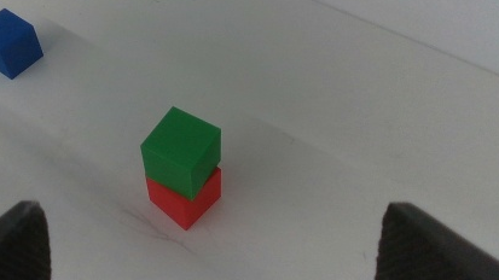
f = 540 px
> If this image were rotated a full 360 degrees, on which side of the red cube near x=184, y=209 would the blue cube near x=5, y=34 be, left or right?
Left.
> To drag a cursor across this photo from the red cube near x=184, y=209 to the blue cube near x=5, y=34, which way would you move the mouse, left or right?
Left.
> If you slide a sheet of paper up over the printed photo from its bottom edge, which of the red cube near x=184, y=209 or the green cube near x=181, y=145 gets hidden first?
The red cube.
